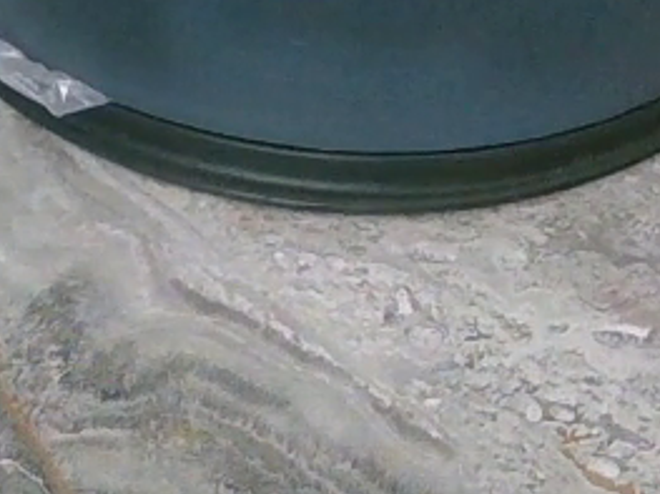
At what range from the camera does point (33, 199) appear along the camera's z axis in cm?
19.3

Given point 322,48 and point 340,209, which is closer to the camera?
point 322,48

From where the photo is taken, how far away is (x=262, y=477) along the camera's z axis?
16.4 cm

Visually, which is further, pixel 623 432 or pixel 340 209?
pixel 340 209

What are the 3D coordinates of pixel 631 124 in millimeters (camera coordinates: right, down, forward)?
(60, -25, 205)

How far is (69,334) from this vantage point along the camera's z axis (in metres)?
0.18

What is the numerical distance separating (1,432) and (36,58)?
7.5cm

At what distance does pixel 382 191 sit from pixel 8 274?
0.07m

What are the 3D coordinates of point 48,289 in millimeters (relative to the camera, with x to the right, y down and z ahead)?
(-53, 8, 181)

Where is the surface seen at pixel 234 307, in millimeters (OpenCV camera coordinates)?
(-18, 11, 183)

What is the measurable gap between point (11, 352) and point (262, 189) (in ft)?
0.19

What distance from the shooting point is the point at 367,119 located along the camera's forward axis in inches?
7.14

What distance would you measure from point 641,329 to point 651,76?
4.9cm

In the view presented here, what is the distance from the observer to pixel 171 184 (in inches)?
7.83

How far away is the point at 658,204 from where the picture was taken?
20.7 centimetres

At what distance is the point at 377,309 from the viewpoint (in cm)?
18.6

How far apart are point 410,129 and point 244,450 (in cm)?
6.6

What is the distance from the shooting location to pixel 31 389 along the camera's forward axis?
0.553 feet

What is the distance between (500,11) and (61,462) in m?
0.10

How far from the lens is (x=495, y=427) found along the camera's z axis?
0.569 ft
